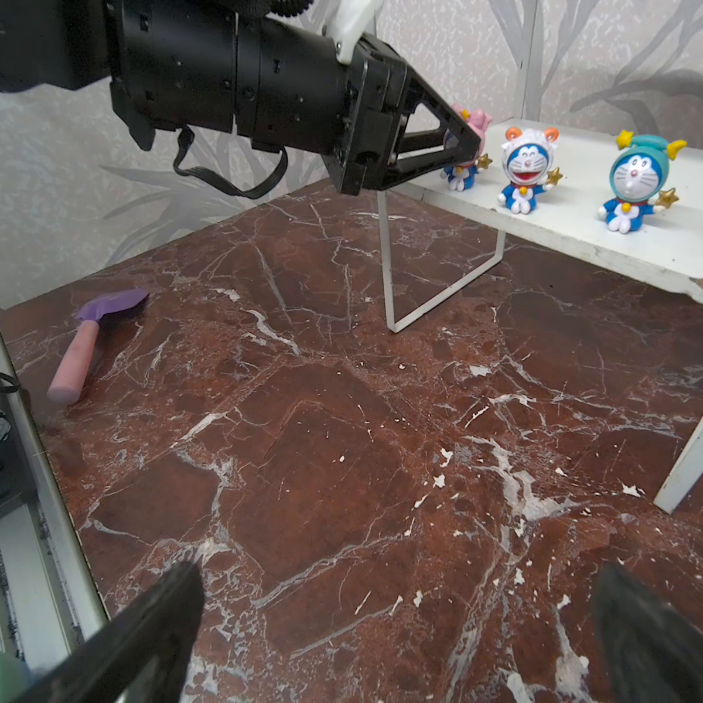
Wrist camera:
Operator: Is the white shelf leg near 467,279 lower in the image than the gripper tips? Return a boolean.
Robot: False.
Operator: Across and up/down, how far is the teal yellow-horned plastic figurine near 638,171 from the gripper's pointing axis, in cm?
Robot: Move the gripper 13.9 cm to the right and 7.3 cm up.
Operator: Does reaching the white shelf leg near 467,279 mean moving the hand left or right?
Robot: Right, no doubt.
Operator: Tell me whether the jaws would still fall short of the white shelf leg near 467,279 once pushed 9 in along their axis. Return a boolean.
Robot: true
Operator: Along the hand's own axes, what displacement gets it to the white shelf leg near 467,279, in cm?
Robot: In the end effector's own frame, reaching the white shelf leg near 467,279 takes a move of 10.2 cm to the right, 6.2 cm down and 43.1 cm forward.
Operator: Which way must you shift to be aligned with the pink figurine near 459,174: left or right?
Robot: I'm going with right.
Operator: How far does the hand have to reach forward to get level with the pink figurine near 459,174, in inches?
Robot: Around 10.2 in forward.
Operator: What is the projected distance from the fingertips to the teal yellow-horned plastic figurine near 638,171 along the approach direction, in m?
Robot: That'd be 0.174 m.
